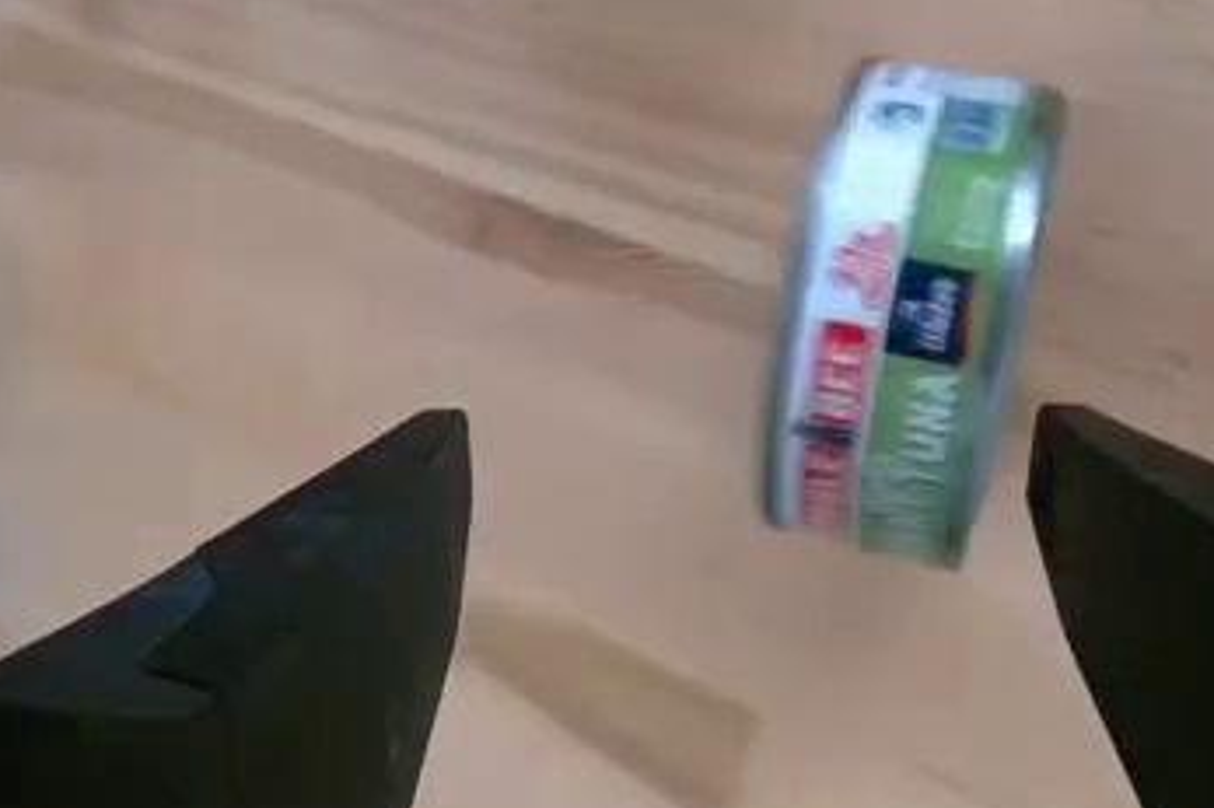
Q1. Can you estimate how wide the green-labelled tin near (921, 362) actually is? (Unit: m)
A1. 0.034 metres

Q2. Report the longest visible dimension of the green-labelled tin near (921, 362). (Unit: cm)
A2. 7.4 centimetres

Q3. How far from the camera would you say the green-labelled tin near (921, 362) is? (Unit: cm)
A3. 15.9 centimetres

